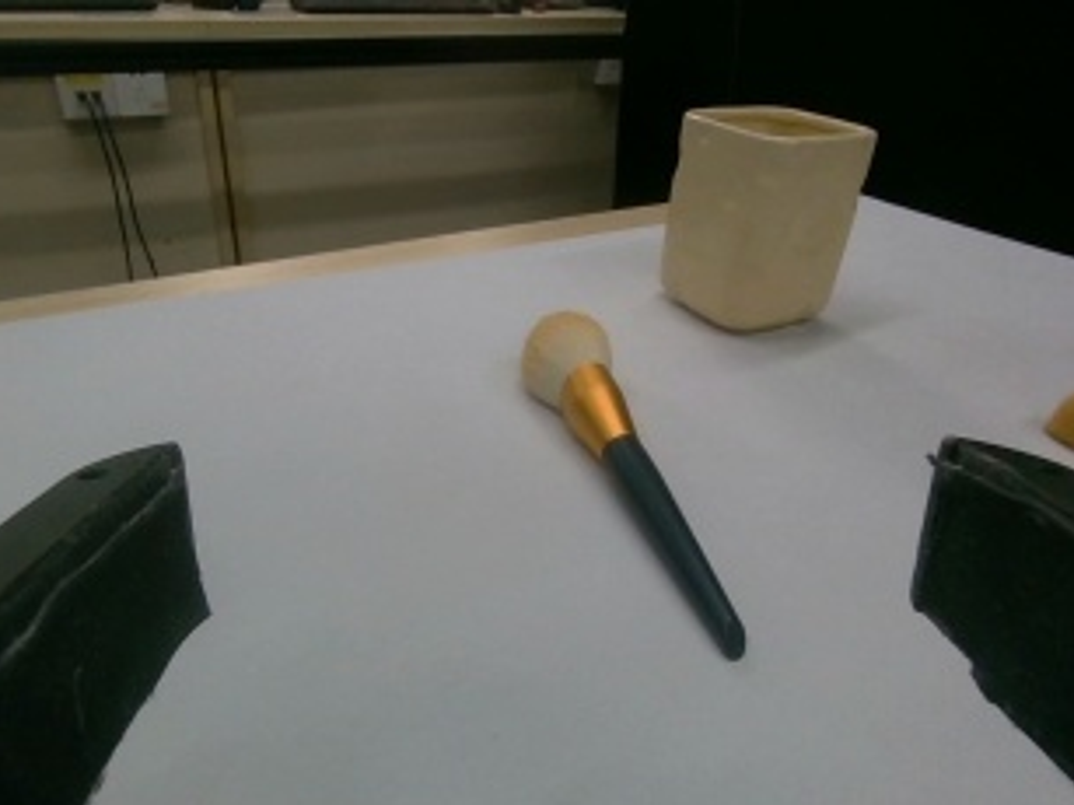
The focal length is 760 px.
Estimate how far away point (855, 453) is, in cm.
33.2
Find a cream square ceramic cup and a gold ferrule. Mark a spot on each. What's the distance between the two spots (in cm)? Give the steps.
Cream square ceramic cup: at (774, 162), depth ~ 37.7 cm
Gold ferrule: at (596, 411), depth ~ 31.3 cm
Difference in the image plane ~ 15.9 cm
Depth difference = 37.7 - 31.3 = 6.4 cm
Total distance = sqrt(difference in the image plane**2 + depth difference**2) = sqrt(15.9**2 + 6.4**2) = 17.1 cm
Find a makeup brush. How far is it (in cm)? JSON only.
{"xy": [568, 358], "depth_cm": 33.7}
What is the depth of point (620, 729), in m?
0.210
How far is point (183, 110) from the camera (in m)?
1.364
